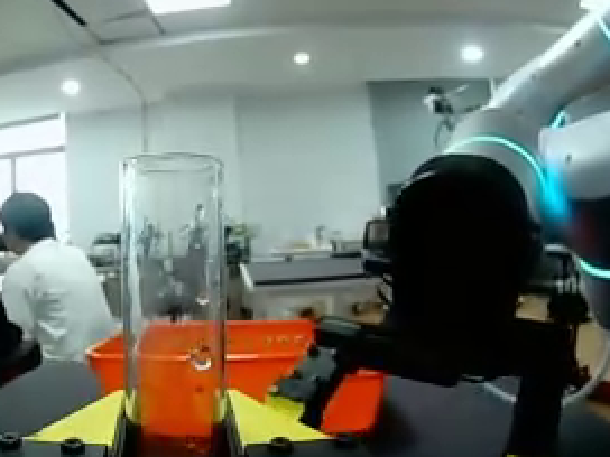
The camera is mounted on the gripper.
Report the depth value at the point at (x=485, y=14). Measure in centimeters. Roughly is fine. 380
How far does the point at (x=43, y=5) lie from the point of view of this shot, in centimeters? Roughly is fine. 267
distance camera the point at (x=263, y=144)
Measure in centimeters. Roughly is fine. 519
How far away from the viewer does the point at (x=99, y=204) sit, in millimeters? 5017
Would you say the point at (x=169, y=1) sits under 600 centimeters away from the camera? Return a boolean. True
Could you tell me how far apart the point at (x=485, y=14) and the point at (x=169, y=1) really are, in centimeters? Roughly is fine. 275
